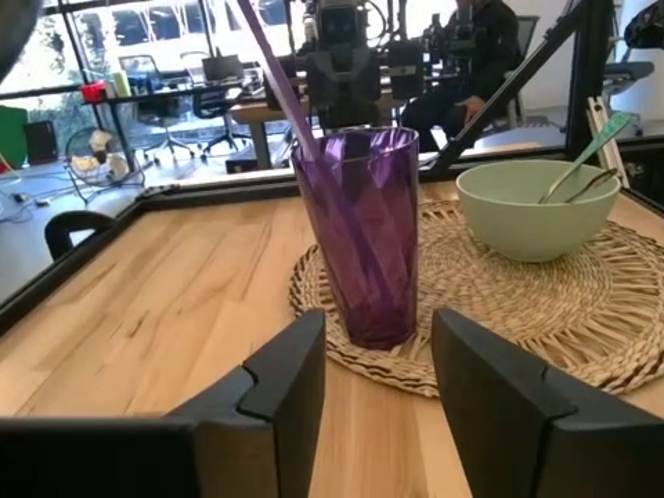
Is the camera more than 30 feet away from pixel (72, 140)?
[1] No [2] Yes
[1] No
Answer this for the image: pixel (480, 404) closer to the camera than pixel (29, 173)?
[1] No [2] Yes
[2] Yes
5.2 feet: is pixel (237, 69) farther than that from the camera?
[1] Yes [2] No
[1] Yes
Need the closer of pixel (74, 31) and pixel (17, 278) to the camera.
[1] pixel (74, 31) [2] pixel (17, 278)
[2] pixel (17, 278)
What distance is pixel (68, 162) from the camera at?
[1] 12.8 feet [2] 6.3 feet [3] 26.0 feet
[1] 12.8 feet
